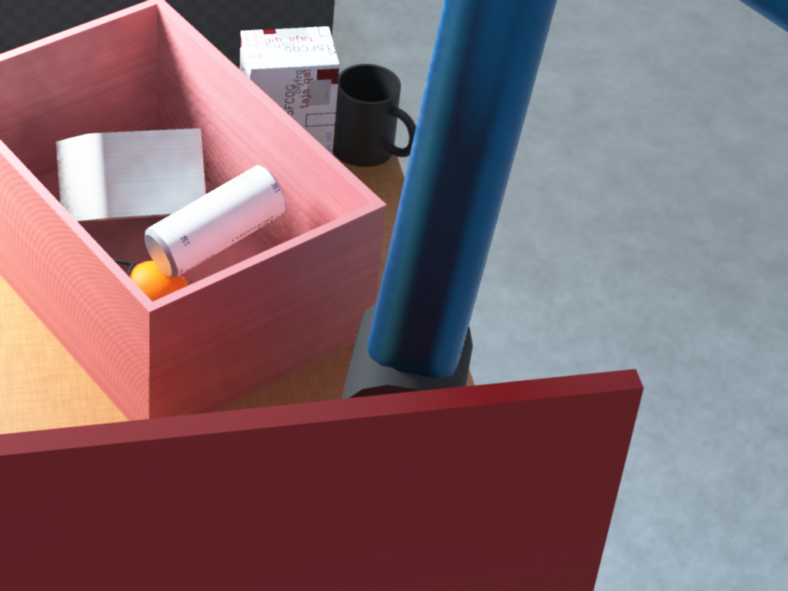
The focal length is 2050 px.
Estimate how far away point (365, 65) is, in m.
2.18
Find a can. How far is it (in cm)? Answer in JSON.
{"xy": [215, 221], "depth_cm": 192.0}
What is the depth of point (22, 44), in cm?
246.2
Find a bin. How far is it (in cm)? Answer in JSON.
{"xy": [130, 173], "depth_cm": 195.9}
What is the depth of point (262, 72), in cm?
205.2
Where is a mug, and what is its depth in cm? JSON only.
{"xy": [368, 116], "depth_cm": 214.4}
